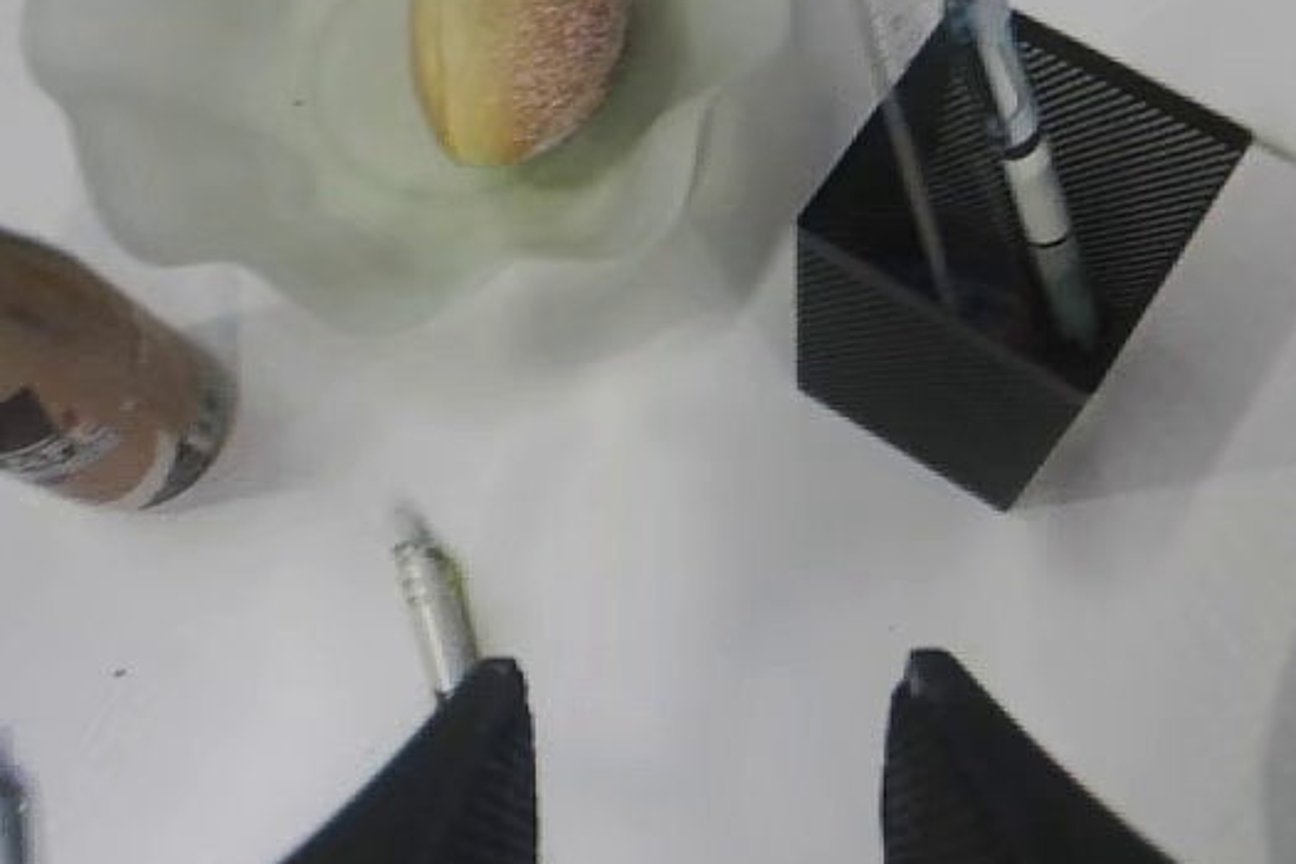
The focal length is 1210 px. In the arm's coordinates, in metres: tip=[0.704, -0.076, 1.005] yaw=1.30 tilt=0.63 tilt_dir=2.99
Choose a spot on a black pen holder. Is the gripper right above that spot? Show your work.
Black pen holder: pixel (971, 383)
Going straight down, the gripper lands at: (756, 682)
Gap right in the picture ≈ 0.050 m
Gap up in the picture ≈ 0.066 m
Picture right, in the arm's axes = (cos(yaw), sin(yaw)) = (cos(1.30), sin(1.30)) = (0.267, 0.964)
Picture up, in the arm's axes = (-sin(yaw), cos(yaw)) = (-0.964, 0.267)
Move = gap right × picture right + gap up × picture up = 0.050 × (0.267, 0.964) + 0.066 × (-0.964, 0.267) = (-0.050, 0.066) m
Goal = tip + move = (0.704, -0.076) + (-0.050, 0.066) = (0.654, -0.010) m
Distance to move = √((-0.050)² + 0.066²) = 0.083 m
Lined up (within 0.02 m)? 0.083 ≥ 0.02, so no
